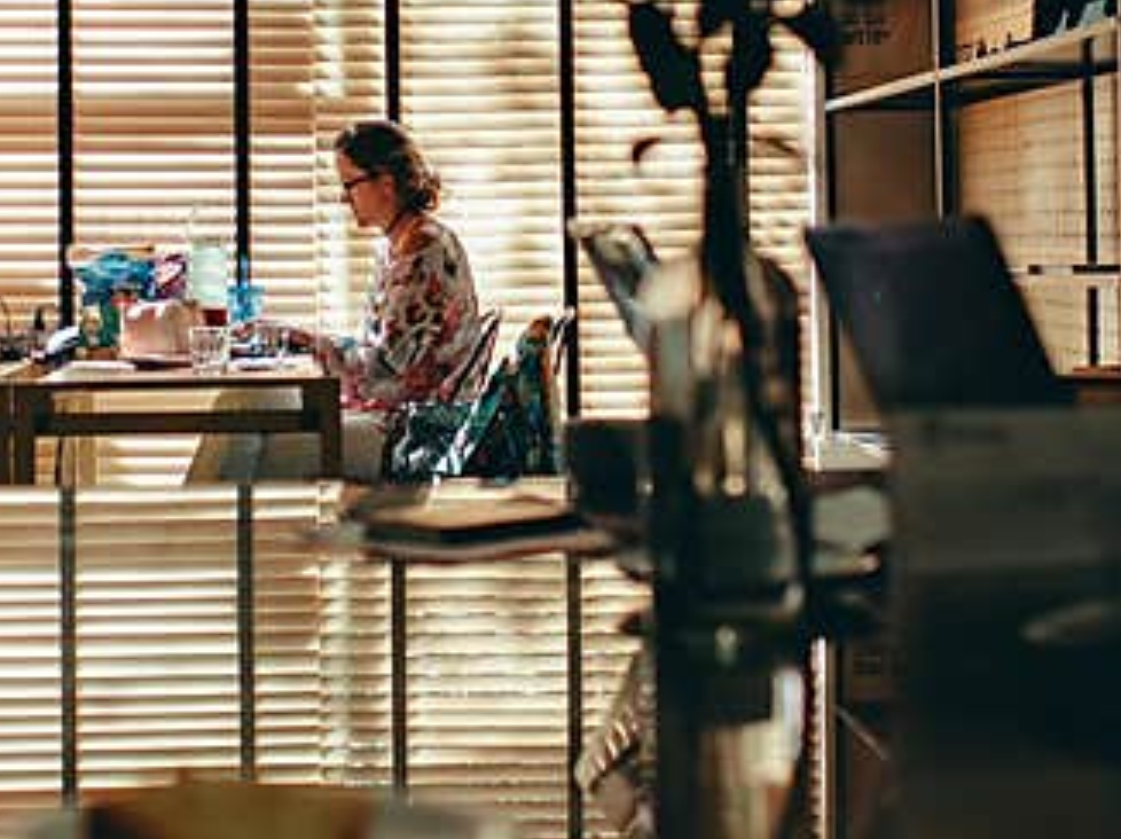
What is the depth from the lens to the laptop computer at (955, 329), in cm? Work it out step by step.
Opposite edges: (804, 235), (1073, 394)
Actual size across the line of sight: about 23.9 cm
Size in the image = sqrt((1073 - 804)^2 + (394 - 235)^2) = 312 px
Focal length: about 2190 px
Distance = focal length * actual size / size in the image = 2190 * 23.9 / 312 = 167.8 cm
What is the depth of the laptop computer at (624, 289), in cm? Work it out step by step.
Opposite edges: (578, 221), (650, 341)
Actual size across the line of sight: about 12.6 cm
Size in the image = sqrt((650 - 578)^2 + (341 - 221)^2) = 140 px
Distance = focal length * actual size / size in the image = 2190 * 12.6 / 140 = 197.1 cm
